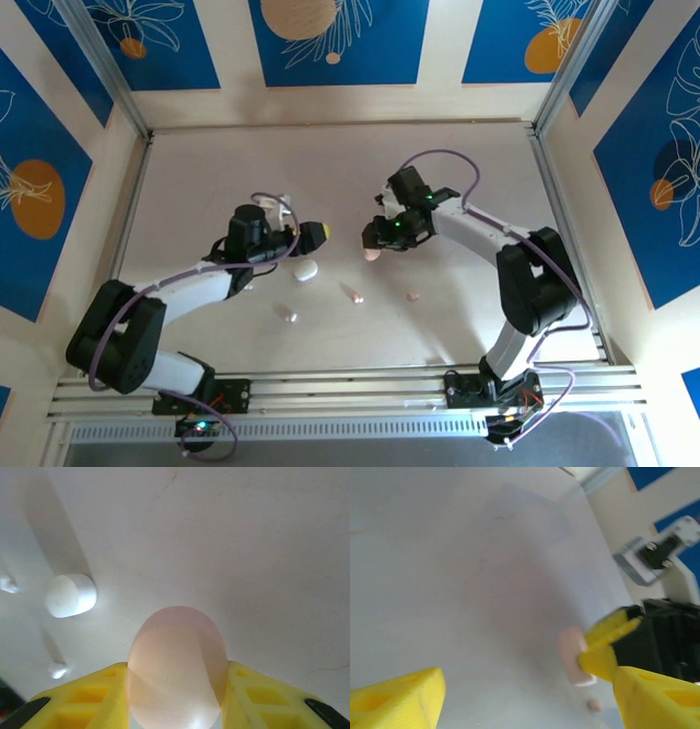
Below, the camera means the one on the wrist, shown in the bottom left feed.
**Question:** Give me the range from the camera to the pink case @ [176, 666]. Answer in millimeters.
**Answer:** Roughly 80 millimeters.

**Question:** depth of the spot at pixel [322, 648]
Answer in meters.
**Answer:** Roughly 0.127 meters.

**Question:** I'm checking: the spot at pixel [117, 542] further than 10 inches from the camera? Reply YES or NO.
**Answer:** NO.

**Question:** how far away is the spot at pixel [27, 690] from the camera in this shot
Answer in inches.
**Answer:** Roughly 13.7 inches.

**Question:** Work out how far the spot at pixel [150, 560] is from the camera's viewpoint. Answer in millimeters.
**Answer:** Roughly 176 millimeters.

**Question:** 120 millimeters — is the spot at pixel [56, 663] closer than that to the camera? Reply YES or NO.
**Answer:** NO.

